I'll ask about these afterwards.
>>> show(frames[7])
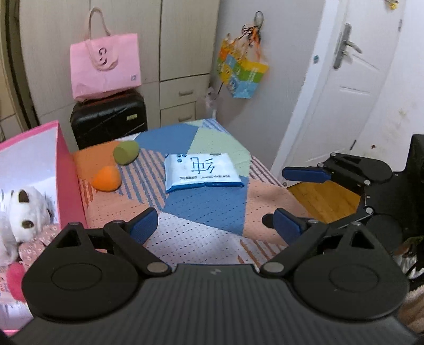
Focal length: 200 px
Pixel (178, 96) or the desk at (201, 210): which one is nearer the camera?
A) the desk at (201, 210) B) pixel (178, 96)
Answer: A
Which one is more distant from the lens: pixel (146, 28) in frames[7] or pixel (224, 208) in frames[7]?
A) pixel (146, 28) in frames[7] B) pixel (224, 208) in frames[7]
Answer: A
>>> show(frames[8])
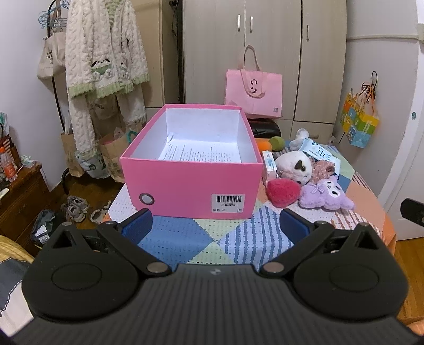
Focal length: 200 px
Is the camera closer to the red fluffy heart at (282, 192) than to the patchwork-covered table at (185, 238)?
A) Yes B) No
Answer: B
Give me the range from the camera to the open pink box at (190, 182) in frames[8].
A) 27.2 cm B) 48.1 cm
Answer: A
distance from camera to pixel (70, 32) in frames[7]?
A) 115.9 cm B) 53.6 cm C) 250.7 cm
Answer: B
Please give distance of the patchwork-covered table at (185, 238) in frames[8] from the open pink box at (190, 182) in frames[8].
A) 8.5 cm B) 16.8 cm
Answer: A
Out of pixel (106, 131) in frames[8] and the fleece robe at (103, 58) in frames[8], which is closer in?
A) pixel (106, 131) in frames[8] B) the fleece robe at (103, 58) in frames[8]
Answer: B
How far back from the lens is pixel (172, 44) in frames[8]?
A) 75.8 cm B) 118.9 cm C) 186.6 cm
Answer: B
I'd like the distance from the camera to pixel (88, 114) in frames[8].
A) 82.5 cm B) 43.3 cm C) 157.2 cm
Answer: A
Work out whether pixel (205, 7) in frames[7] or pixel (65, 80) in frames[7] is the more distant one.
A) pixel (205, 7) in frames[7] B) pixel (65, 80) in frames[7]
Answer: A
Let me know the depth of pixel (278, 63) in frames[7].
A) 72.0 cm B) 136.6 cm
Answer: A
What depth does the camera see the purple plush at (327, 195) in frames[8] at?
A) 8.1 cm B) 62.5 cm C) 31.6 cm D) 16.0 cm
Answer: C
